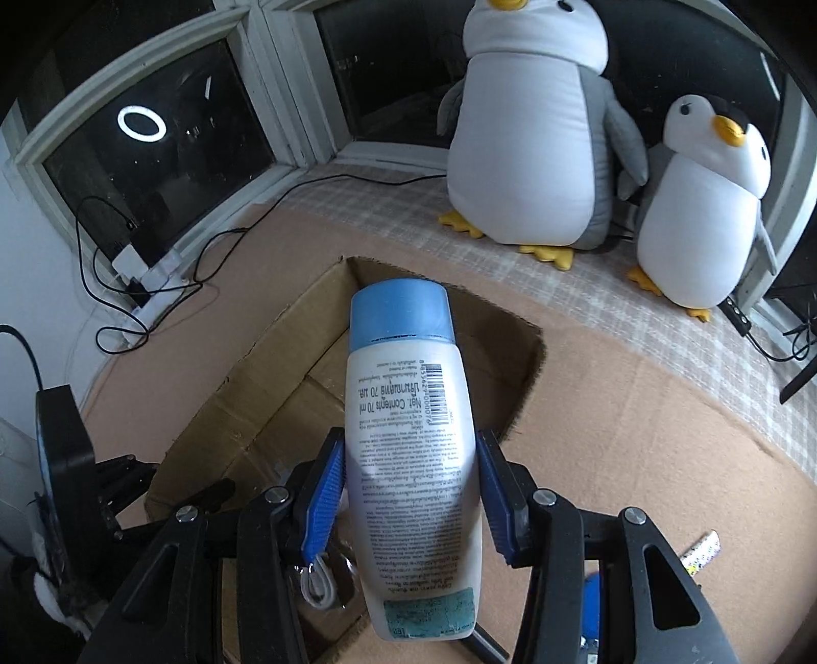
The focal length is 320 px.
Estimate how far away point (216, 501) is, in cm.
18.1
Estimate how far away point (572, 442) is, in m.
0.19
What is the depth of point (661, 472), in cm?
16.5
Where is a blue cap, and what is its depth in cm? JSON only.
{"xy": [389, 310], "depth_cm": 11.3}
